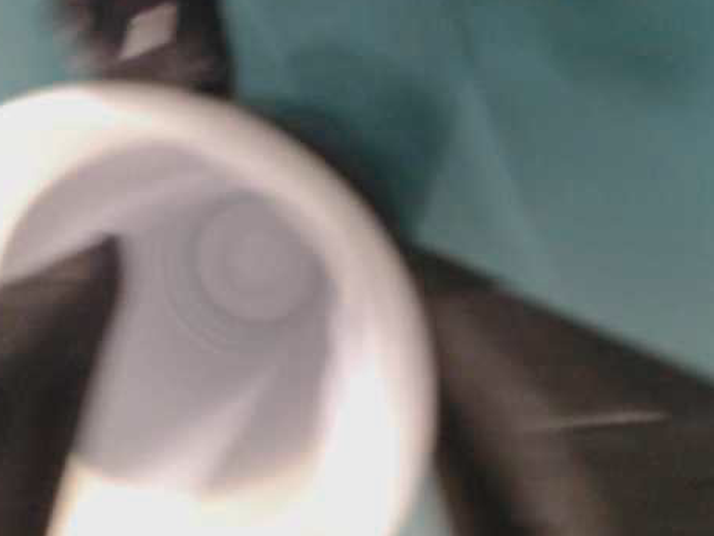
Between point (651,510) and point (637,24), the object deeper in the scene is point (637,24).
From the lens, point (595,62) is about 211 mm away.
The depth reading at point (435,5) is 211 mm.
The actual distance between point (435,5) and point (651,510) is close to 150 mm.
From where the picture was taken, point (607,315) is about 226 mm away.
